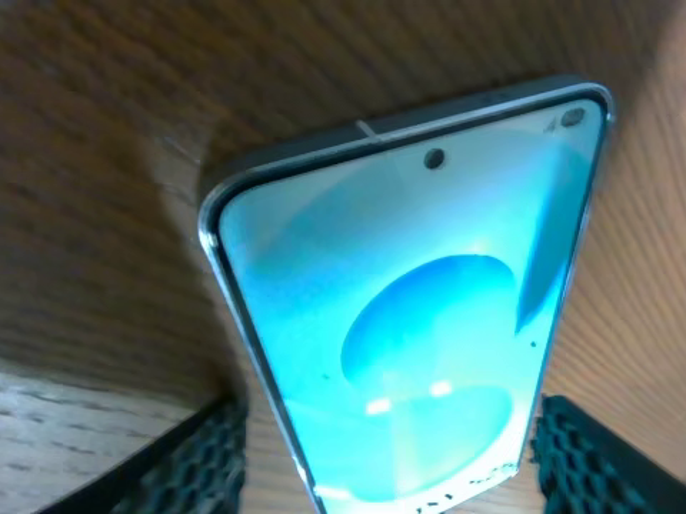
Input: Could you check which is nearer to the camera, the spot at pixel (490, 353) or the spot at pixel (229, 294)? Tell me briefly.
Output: Going with the spot at pixel (229, 294).
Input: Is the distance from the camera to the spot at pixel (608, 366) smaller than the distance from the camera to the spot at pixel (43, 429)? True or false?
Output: False.
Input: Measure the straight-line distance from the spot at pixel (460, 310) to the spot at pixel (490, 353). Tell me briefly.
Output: Estimated: 2.1 cm.
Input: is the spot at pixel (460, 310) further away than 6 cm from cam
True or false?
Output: True.
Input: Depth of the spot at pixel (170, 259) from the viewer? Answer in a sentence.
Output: It's roughly 7.4 cm from the lens.
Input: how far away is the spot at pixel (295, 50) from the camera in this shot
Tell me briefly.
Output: About 6.2 cm.
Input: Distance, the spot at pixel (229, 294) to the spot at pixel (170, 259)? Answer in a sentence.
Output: They're about 1.0 cm apart.
